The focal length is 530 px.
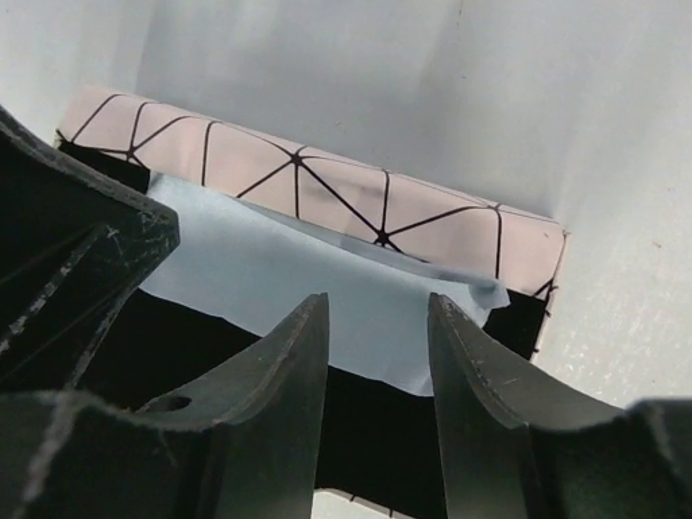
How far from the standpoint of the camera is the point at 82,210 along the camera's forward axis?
0.12 m

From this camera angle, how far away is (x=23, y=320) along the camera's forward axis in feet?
0.37

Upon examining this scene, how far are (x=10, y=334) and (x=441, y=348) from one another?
9.0cm

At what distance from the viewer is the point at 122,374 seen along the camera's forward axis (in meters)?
0.19

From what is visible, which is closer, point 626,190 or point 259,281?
point 626,190

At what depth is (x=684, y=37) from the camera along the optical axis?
0.506 feet

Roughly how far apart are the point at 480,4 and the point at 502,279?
3.59 inches

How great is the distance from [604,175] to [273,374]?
0.428 feet

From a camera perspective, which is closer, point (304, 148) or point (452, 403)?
point (452, 403)

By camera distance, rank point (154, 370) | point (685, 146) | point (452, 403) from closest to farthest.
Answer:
point (452, 403)
point (685, 146)
point (154, 370)

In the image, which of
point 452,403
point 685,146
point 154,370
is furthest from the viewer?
point 154,370

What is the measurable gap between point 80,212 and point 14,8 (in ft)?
0.46

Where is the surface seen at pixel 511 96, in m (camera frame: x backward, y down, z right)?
(-0.169, -0.054, 0.055)

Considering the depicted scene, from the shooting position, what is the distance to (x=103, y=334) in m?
0.13

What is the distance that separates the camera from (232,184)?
0.540 feet

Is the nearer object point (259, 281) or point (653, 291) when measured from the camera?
point (653, 291)

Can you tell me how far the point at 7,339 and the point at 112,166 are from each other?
0.267 ft

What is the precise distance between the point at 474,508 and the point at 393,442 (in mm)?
97

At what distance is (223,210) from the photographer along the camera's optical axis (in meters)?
0.20

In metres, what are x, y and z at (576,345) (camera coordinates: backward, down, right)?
(-0.176, 0.030, 0.079)

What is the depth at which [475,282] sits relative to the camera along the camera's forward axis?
152mm

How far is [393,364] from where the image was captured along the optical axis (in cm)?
17.8

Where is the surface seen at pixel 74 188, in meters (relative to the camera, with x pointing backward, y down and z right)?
(-0.118, -0.016, -0.059)
